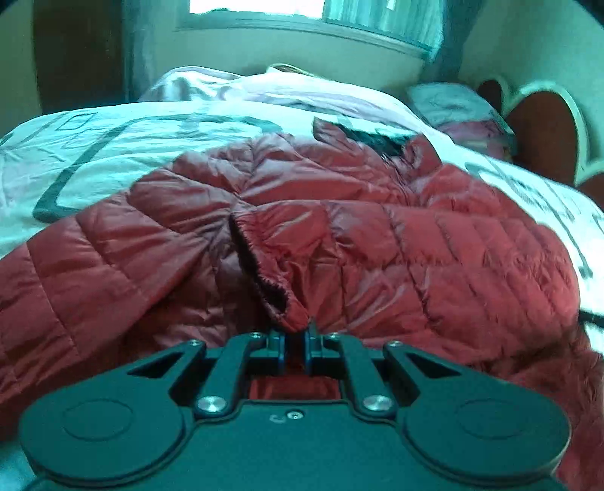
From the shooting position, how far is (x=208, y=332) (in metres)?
0.147

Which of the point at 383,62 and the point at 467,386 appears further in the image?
the point at 383,62

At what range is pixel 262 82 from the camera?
54.6 centimetres

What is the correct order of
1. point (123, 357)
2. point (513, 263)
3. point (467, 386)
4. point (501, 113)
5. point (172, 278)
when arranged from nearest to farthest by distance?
1. point (467, 386)
2. point (123, 357)
3. point (172, 278)
4. point (513, 263)
5. point (501, 113)

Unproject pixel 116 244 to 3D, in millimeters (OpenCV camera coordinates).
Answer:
(-128, -8, 169)

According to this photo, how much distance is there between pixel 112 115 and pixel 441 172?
495mm

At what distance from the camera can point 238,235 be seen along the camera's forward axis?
17.6 cm

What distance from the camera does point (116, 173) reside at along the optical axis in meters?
0.242

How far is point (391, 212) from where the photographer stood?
0.724ft

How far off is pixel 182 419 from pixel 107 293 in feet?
0.416

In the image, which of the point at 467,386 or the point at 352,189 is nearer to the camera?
the point at 467,386

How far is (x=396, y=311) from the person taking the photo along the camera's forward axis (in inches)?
6.39

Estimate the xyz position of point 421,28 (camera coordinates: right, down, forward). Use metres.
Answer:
(0.754, -1.383, 1.192)

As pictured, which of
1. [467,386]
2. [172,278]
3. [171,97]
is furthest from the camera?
[171,97]

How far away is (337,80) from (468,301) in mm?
1633

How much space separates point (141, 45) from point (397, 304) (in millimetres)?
1714

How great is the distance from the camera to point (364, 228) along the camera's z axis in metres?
0.199

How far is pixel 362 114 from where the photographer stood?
52.7 cm

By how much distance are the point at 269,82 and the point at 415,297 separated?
0.586 m

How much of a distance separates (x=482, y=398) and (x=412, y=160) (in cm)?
32.5

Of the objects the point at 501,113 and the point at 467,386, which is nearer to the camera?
the point at 467,386

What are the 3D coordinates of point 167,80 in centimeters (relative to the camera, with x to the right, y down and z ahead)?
(-42.4, -56.4, 71.7)

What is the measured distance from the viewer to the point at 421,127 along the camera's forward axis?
0.585m
